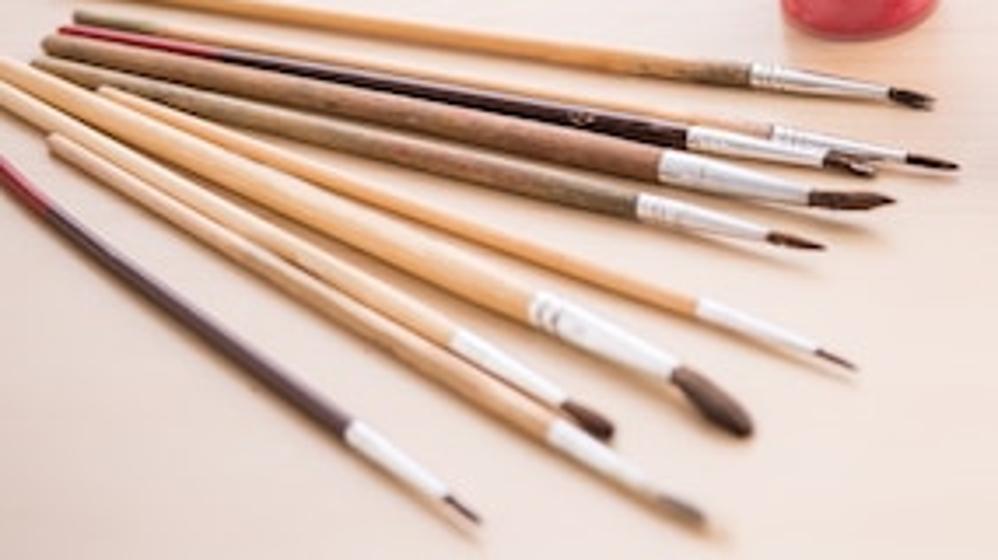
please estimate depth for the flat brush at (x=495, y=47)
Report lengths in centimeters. 89.5 centimeters
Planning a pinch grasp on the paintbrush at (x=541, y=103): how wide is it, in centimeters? 0.5 centimeters
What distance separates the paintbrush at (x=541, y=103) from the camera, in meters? 0.872 meters
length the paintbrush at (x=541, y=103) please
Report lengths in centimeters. 15.2 centimeters
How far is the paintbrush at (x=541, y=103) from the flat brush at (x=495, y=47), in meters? 0.027 meters
